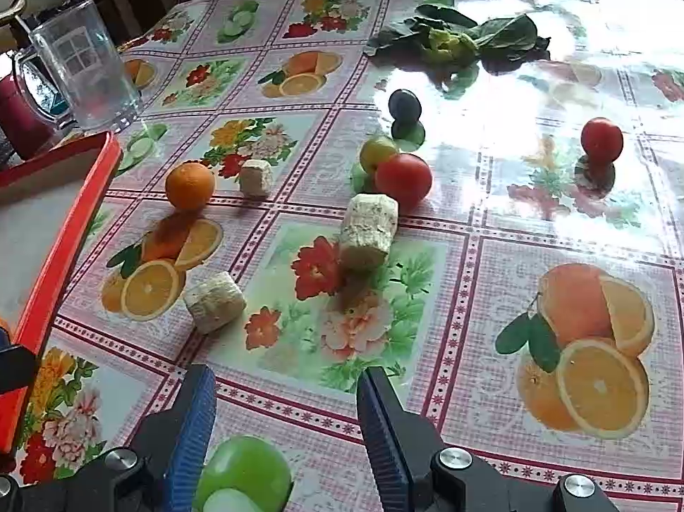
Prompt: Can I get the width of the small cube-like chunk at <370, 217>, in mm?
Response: 26 mm

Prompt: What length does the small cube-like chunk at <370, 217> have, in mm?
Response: 40 mm

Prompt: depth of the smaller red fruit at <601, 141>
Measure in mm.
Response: 210 mm

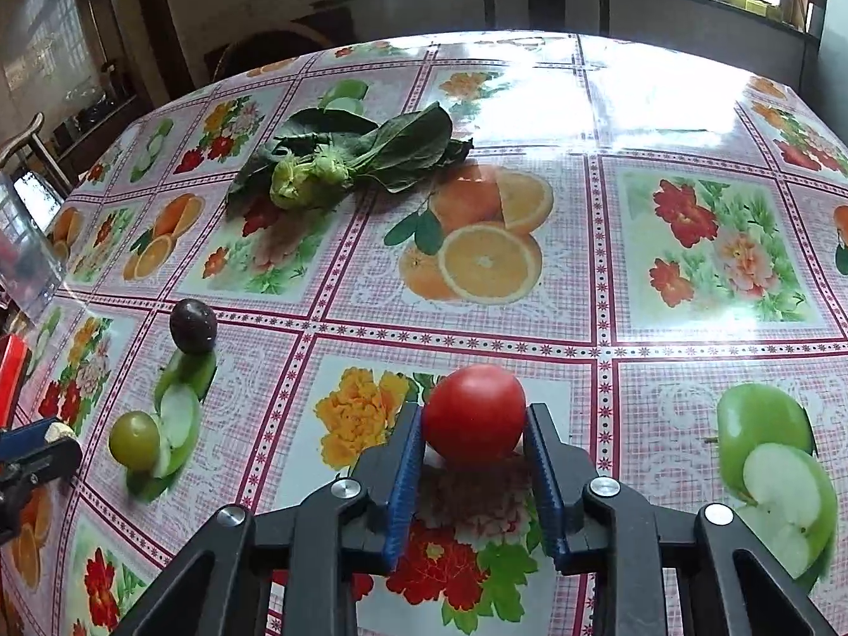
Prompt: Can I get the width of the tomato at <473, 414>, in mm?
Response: 31 mm

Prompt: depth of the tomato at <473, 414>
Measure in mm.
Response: 108 mm

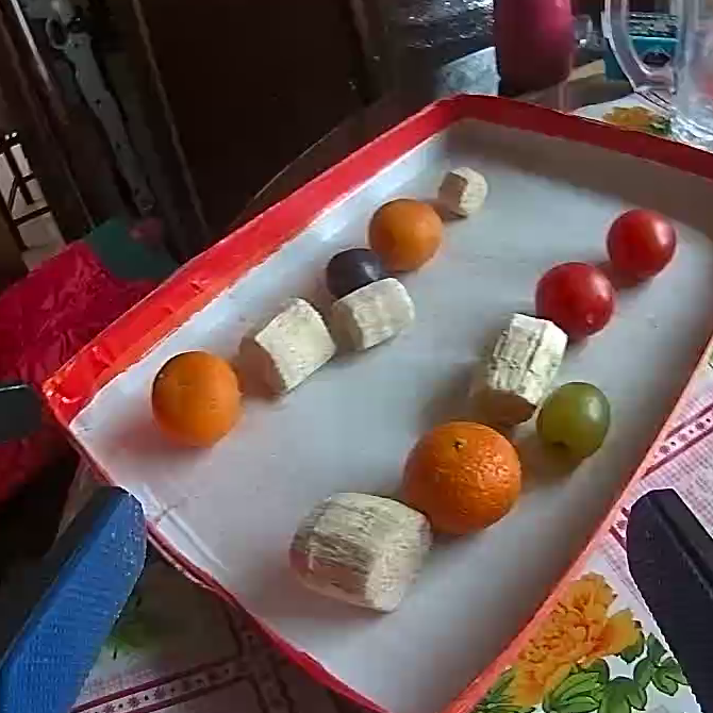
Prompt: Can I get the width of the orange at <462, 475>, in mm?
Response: 34 mm

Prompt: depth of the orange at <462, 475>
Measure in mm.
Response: 187 mm

